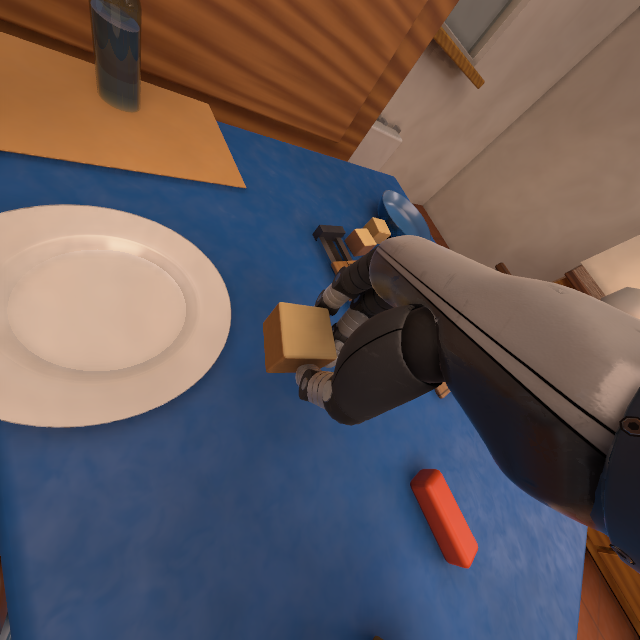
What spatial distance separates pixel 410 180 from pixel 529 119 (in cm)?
120.4

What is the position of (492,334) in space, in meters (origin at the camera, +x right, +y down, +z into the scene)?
(0.051, 0.004, 0.076)

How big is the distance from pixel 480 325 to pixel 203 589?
0.359 m

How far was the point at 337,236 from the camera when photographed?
2.017 feet

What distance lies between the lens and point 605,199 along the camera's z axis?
2.266 m

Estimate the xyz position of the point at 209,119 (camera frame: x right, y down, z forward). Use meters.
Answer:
(-0.244, -0.443, 0.566)

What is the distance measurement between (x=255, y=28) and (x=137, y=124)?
1.249 feet

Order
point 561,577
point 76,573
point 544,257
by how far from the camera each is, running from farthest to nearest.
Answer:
point 544,257, point 561,577, point 76,573

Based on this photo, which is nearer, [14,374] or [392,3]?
[14,374]

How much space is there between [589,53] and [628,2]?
11.89 inches

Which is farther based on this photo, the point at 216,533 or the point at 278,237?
the point at 278,237

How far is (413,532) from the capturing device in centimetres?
40.5

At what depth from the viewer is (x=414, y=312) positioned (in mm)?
106

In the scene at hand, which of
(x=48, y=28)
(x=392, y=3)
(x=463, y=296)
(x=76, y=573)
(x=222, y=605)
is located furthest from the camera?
(x=392, y=3)

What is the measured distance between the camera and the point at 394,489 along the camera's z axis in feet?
1.379

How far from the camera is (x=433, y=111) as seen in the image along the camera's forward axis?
2.046 metres

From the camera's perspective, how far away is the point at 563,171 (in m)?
2.423

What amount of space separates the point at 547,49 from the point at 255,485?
11.007 ft

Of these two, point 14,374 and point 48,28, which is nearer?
point 14,374

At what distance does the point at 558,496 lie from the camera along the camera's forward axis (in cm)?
6.3

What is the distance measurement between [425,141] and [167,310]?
2.804 metres

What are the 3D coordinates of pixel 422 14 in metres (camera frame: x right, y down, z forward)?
(0.287, -0.855, 0.716)

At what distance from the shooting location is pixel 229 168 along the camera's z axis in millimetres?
532
